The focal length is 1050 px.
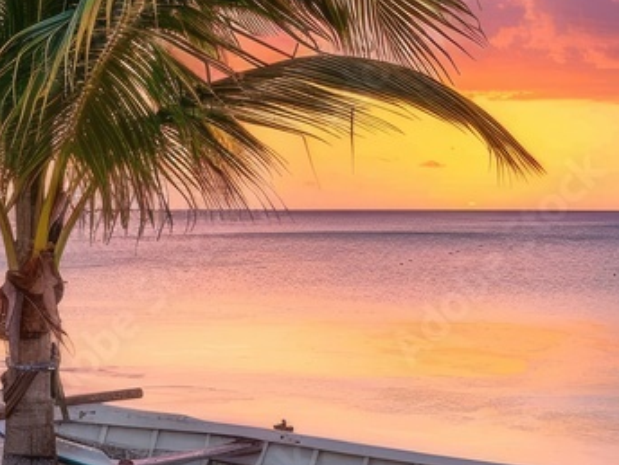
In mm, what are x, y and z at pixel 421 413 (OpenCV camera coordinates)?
(1540, 2481, 14478)

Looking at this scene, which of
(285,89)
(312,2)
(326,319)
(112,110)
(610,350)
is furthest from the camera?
(326,319)

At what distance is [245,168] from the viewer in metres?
6.44

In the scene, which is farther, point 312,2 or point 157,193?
point 157,193

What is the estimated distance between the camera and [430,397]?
51.8 ft

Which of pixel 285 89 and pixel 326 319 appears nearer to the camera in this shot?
pixel 285 89

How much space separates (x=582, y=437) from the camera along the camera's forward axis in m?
13.1

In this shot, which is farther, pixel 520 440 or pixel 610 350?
pixel 610 350

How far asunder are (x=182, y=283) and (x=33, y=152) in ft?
113

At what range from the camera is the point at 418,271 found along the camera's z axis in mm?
49033

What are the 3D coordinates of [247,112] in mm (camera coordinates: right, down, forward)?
(-367, -705, 6162)

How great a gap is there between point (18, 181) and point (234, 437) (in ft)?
8.53

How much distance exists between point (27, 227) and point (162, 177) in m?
0.81

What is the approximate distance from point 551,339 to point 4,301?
742 inches

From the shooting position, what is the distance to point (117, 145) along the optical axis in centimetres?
509

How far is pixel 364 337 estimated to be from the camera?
23.3 m

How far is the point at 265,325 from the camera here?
25538 mm

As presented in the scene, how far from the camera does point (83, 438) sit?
7729 mm

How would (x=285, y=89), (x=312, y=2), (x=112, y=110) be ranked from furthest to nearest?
1. (x=285, y=89)
2. (x=112, y=110)
3. (x=312, y=2)

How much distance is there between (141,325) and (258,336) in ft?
11.9

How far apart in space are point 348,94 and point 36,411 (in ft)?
8.32

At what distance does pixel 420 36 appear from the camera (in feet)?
14.9

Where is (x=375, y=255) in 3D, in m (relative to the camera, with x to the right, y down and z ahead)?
(3.98, 1.35, 63.95)
